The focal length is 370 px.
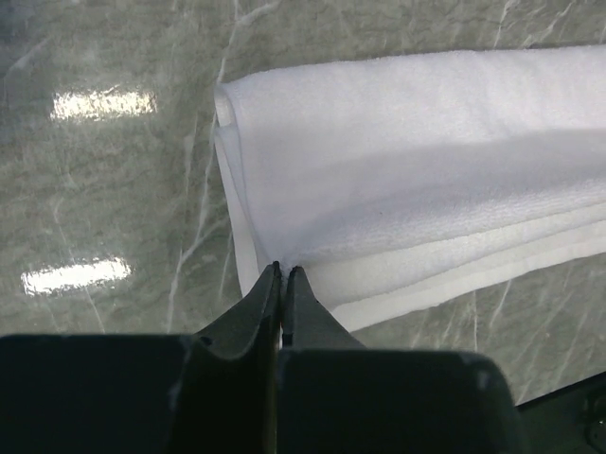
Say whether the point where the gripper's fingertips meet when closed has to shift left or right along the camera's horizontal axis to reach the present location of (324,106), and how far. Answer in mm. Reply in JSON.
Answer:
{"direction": "right", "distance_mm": 20}

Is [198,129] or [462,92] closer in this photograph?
[198,129]

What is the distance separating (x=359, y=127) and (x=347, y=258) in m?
0.097

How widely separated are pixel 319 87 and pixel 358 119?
0.031 meters

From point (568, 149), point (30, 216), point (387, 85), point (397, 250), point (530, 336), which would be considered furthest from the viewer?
point (530, 336)

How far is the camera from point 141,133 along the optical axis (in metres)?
0.211

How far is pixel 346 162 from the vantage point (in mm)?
226

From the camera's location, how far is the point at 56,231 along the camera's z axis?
0.681 feet

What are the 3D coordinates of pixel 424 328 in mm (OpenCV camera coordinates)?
(105, 85, 316)

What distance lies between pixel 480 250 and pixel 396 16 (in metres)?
0.163

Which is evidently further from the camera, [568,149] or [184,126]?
[568,149]

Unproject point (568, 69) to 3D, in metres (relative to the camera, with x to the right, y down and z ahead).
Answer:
(0.199, -0.120, 0.274)

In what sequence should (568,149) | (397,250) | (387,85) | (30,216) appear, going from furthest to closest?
(568,149)
(387,85)
(30,216)
(397,250)

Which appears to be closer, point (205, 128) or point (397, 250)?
point (397, 250)

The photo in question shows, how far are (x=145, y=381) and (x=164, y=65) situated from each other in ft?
0.703

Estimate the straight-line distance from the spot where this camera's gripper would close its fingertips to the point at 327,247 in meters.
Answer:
0.025

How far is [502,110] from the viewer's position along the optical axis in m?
0.258

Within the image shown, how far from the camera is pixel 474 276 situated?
0.295m

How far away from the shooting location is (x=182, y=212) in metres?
0.228

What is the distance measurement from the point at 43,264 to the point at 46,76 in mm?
102

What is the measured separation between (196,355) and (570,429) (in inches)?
21.43

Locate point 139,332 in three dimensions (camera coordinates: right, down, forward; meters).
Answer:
(-0.107, 0.068, 0.243)

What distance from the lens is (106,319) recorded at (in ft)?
0.746

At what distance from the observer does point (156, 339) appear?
0.113 feet

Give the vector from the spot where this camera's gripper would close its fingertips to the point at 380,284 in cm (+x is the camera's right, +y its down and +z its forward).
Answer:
(4.5, 1.0, 3.6)

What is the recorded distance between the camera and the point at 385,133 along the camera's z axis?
0.234 m

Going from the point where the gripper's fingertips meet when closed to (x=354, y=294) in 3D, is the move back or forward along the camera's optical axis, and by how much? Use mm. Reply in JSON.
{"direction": "forward", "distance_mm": 33}
